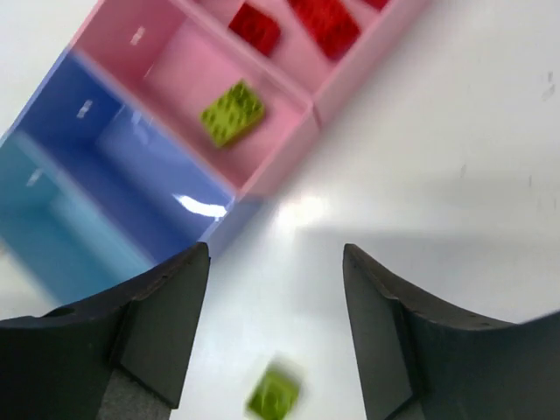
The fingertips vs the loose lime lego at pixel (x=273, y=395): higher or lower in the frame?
higher
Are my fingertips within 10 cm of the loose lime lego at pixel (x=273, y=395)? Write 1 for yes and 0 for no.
0
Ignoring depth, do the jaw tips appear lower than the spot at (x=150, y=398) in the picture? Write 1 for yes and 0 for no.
0
